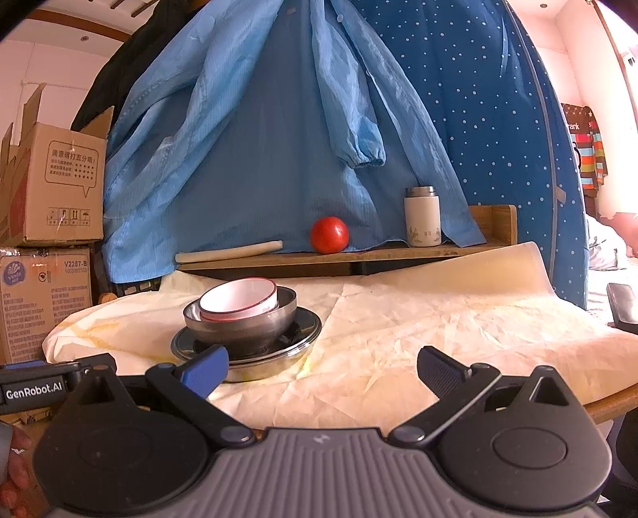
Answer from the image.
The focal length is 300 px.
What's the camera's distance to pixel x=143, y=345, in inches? 12.8in
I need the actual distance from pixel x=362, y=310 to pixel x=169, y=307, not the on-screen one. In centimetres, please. 34.8cm
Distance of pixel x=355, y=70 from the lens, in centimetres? 46.2cm
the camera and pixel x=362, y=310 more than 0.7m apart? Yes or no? no
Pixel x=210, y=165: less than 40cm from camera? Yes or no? no
